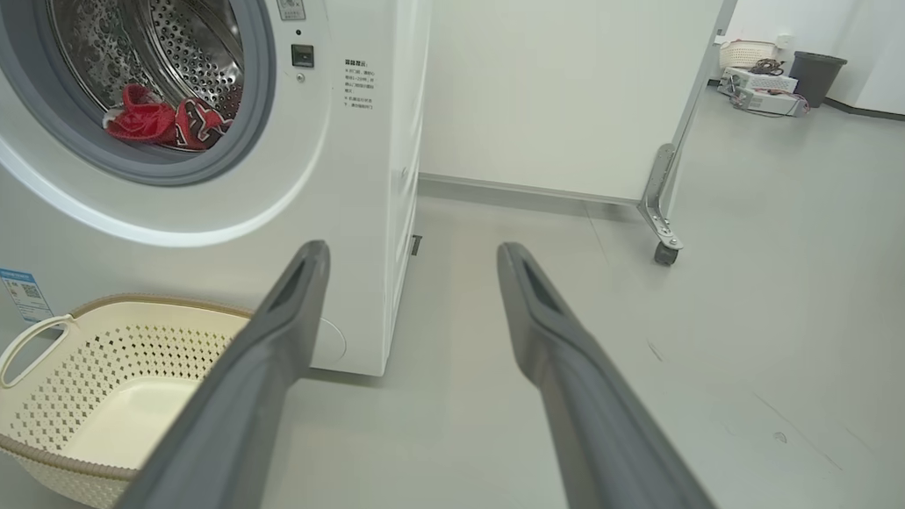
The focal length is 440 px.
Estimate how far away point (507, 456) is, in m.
0.545
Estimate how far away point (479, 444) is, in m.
0.558
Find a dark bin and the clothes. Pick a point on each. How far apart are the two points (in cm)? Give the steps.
Dark bin: pixel (816, 75), depth ≈ 226.7 cm
Clothes: pixel (165, 124), depth ≈ 53.9 cm
Offset in the image plane ≈ 267.3 cm
Depth offset = 226.7 - 53.9 = 172.8 cm
Total distance = √(offset in the image plane² + depth offset²) = √(267.3² + 172.8²) = 318.3 cm
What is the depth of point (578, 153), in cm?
101.3
